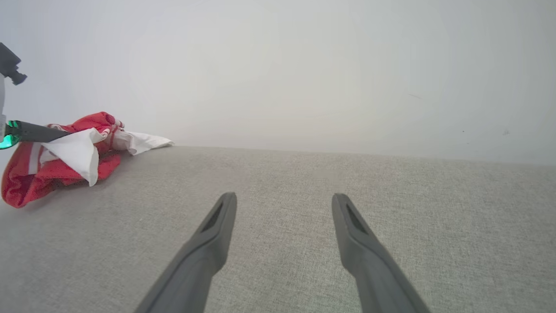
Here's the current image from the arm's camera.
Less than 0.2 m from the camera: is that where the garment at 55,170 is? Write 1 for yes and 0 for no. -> 0
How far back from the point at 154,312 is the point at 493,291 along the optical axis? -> 0.083 m
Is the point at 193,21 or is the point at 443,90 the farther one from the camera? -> the point at 193,21
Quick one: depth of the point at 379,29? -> 0.381 m
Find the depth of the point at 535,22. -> 0.309 m
